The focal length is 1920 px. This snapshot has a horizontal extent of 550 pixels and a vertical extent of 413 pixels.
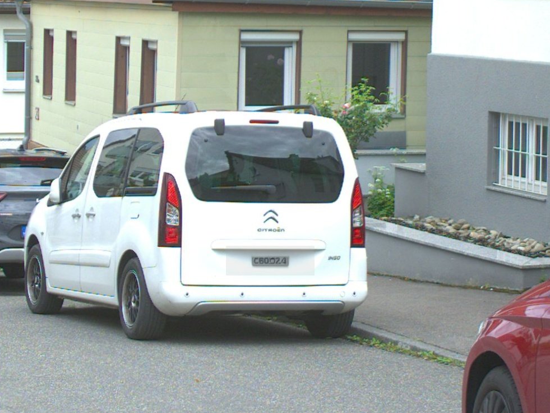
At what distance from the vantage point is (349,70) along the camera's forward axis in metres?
25.5

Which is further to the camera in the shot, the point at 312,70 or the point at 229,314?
the point at 312,70

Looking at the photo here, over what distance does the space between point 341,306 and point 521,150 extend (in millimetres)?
6911

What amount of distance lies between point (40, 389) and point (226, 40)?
1336 centimetres

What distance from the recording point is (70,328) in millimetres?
15974

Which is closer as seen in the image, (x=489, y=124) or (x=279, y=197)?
(x=279, y=197)

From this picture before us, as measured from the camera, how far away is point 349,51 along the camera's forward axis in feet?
83.5

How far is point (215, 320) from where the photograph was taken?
1430 centimetres

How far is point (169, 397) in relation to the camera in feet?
37.7

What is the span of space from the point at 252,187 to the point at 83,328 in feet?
8.11

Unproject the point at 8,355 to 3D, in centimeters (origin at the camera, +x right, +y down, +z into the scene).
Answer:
(-192, 106, 1376)

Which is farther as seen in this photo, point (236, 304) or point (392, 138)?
point (392, 138)

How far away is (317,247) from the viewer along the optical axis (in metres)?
14.5

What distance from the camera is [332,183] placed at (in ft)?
47.3

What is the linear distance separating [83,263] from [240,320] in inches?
83.2

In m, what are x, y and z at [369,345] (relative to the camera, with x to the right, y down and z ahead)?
(0.73, 1.07, 15.01)

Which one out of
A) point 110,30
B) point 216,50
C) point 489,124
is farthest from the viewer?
point 110,30

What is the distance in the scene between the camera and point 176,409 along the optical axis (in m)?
10.9

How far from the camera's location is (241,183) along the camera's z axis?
46.8 ft

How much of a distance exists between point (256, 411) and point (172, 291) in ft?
11.2

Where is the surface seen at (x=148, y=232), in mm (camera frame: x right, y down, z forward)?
(-960, 194, 14592)

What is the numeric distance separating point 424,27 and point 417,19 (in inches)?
9.1

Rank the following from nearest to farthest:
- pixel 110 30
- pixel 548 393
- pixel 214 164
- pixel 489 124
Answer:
pixel 548 393 → pixel 214 164 → pixel 489 124 → pixel 110 30
